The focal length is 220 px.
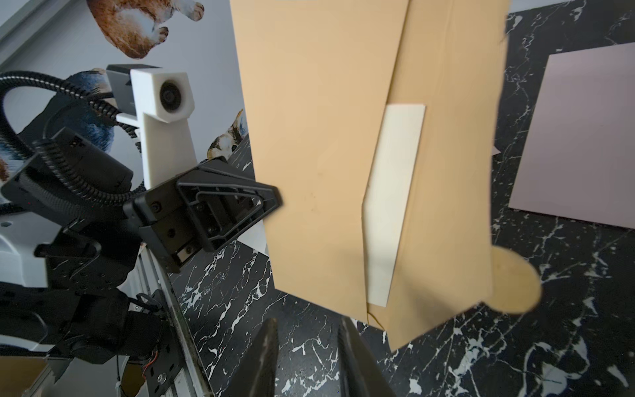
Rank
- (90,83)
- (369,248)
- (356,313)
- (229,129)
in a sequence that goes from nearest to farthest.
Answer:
(369,248), (356,313), (90,83), (229,129)

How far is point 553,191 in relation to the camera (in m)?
0.219

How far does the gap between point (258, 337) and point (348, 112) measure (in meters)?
0.102

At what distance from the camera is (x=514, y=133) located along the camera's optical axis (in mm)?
267

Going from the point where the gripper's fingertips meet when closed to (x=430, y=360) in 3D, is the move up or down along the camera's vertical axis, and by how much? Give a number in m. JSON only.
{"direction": "down", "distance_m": 0.088}

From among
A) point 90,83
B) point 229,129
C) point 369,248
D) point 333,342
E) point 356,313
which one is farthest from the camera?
point 229,129

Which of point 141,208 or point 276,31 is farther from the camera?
point 141,208

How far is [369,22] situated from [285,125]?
2.48 inches

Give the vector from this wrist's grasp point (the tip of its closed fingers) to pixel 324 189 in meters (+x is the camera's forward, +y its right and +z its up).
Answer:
(0.045, 0.010, 0.057)

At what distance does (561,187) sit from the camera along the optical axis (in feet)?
0.714

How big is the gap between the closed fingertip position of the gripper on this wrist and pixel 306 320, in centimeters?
21.5

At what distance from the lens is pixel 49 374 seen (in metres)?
0.560

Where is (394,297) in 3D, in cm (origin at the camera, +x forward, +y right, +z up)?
(14.9, 5.8, -6.0)

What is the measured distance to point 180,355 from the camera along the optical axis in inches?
14.32

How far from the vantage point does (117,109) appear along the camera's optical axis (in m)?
0.165

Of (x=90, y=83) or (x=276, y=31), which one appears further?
(x=90, y=83)

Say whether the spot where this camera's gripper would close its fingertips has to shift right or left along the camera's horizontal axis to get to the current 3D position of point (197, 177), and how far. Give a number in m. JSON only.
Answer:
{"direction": "left", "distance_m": 0.084}

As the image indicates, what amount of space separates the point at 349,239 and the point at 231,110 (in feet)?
2.179

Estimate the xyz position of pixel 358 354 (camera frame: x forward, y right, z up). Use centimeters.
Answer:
(7.0, 1.6, -4.5)

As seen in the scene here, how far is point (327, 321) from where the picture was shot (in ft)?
0.899

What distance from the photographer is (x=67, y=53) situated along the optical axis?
45.0 cm

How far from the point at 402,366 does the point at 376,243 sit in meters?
0.154

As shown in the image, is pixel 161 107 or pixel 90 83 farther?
pixel 90 83

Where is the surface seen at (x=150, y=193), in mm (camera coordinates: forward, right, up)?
(151, -107, 5)

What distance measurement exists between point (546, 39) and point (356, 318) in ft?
1.409

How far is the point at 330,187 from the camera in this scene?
137 millimetres

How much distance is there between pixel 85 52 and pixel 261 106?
596 millimetres
